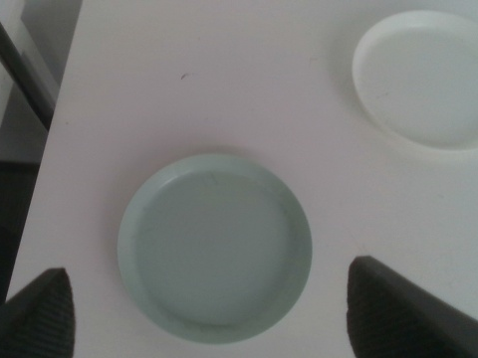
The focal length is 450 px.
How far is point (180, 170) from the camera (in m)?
0.47
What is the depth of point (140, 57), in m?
0.54
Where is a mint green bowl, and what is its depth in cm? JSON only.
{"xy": [216, 245], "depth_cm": 44.6}
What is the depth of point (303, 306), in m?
0.42
